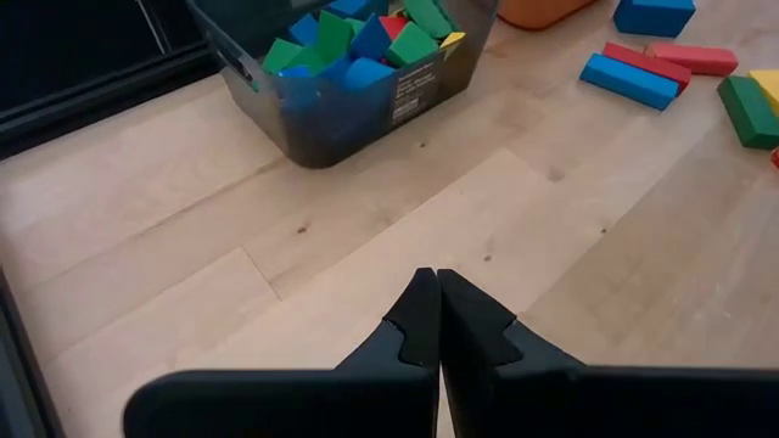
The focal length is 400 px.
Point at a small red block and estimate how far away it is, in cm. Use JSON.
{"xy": [393, 23], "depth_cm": 32.8}
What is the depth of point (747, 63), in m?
0.38
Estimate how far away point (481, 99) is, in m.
0.33
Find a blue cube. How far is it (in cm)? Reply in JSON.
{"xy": [645, 17], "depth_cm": 38.6}
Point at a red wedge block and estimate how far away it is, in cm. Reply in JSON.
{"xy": [655, 66], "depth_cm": 34.5}
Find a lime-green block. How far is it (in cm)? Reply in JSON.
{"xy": [285, 50], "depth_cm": 30.2}
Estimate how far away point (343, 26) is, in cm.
30.7
